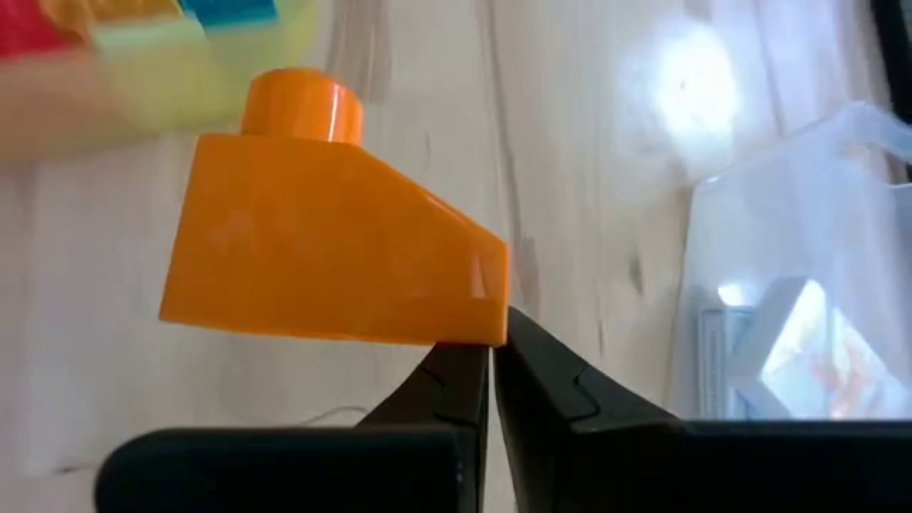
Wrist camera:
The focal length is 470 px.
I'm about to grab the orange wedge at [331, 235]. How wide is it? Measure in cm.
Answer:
Around 5.4 cm, I'd say.
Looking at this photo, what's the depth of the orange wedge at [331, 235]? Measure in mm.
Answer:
I'd estimate 90 mm.
